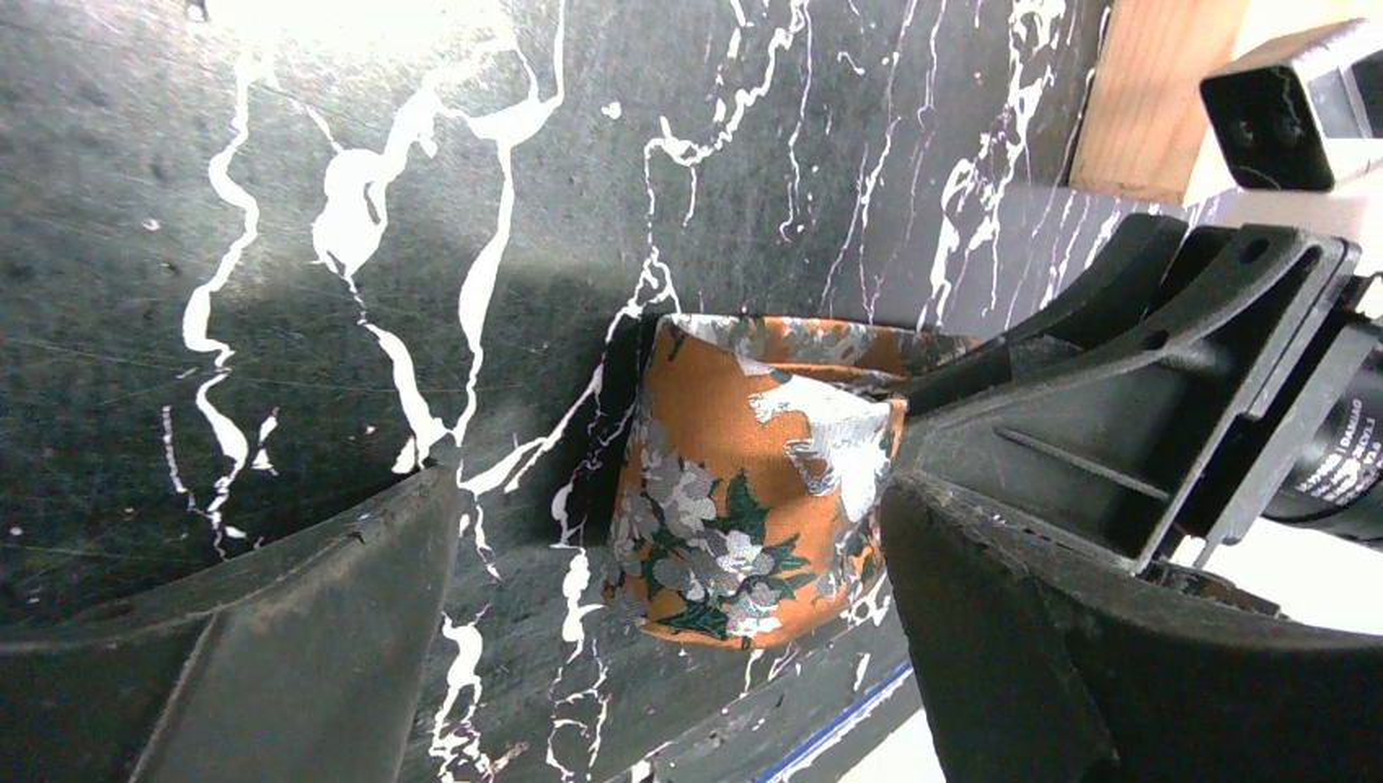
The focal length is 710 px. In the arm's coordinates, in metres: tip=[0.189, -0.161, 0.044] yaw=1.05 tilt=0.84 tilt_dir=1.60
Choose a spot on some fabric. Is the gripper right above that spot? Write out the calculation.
Fabric: at (765, 428)
Where the gripper would land: (574, 426)
Error right in the picture ≈ 0.019 m
Error up in the picture ≈ 0.010 m
Picture right, in the arm's axes = (cos(yaw), sin(yaw)) = (cos(1.05), sin(1.05)) = (0.498, 0.867)
Picture up, in the arm's axes = (-sin(yaw), cos(yaw)) = (-0.867, 0.498)
Move = error right × picture right + error up × picture up = 0.019 × (0.498, 0.867) + 0.010 × (-0.867, 0.498) = (0.001, 0.021) m
New position = tip + move = (0.189, -0.161) + (0.001, 0.021) = (0.190, -0.140) m
Length of the move = √(0.001² + 0.021²) = 0.021 m
Lined up (within 0.02 m)? 0.021 ≥ 0.02, so no
